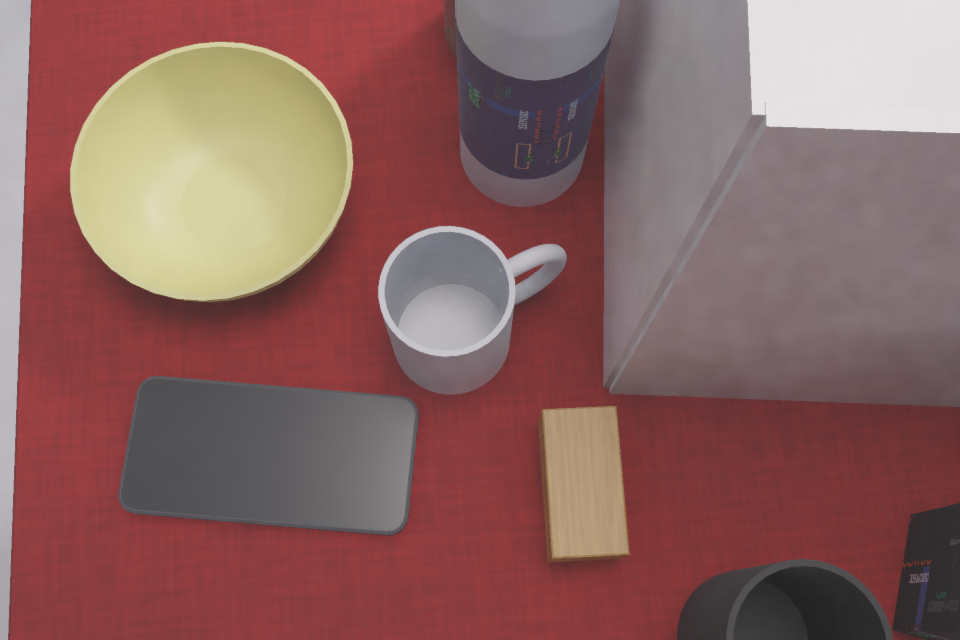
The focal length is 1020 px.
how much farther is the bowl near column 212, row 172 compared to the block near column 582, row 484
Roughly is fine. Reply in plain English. With the block near column 582, row 484 set to zero depth, the bowl near column 212, row 172 sits at 0.09 m.
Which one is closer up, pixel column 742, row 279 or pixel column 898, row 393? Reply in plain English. In the depth comparison of pixel column 742, row 279 and pixel column 898, row 393, the closer one is pixel column 742, row 279.
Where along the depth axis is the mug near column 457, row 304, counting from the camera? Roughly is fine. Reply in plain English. The distance from the camera to the mug near column 457, row 304 is 0.59 m.
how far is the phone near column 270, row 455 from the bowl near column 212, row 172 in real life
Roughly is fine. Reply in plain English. The distance of the bowl near column 212, row 172 from the phone near column 270, row 455 is about 0.18 m.
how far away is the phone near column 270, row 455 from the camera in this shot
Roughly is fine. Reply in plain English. Relative to the camera, the phone near column 270, row 455 sits at a depth of 0.56 m.
